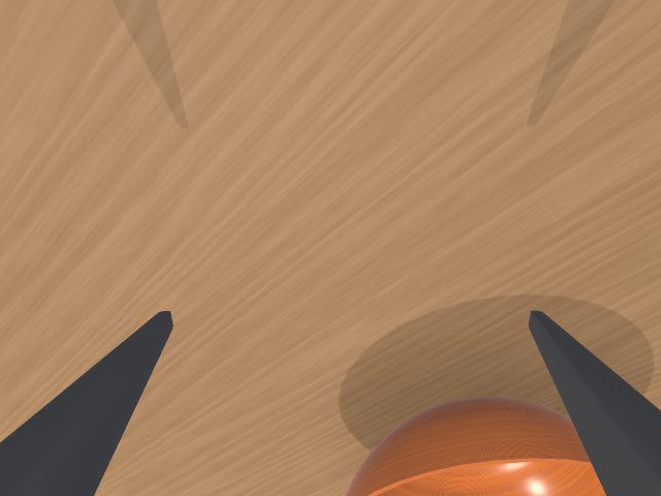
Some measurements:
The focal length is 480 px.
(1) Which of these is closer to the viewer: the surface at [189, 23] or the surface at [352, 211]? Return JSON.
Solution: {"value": "surface at [189, 23]"}
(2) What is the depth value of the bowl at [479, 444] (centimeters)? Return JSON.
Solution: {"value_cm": 18.3}
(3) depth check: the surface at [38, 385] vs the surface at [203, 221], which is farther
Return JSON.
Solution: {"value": "surface at [38, 385]"}
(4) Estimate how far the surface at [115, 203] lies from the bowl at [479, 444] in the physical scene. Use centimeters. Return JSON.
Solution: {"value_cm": 16.1}
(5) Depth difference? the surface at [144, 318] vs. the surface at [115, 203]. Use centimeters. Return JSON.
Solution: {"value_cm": 3.9}
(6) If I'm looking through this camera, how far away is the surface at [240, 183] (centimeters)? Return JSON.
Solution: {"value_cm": 16.0}
